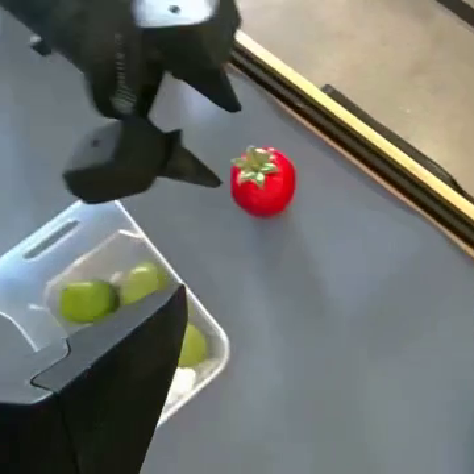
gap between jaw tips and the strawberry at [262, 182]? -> roughly 322 mm
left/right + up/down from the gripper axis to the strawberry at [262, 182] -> left by 50 mm, down by 42 mm
